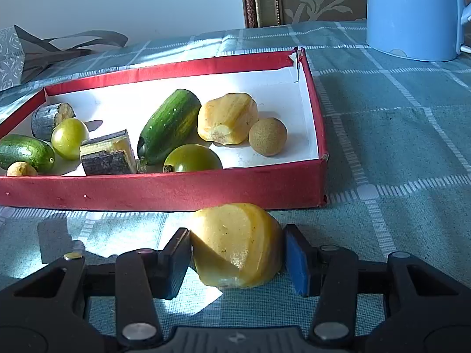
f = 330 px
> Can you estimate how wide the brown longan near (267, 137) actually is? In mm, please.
27 mm
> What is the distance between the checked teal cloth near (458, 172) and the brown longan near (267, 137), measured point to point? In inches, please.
5.6 in
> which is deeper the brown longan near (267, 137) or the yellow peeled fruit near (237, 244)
the brown longan
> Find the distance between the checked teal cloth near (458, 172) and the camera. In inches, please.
7.7 in
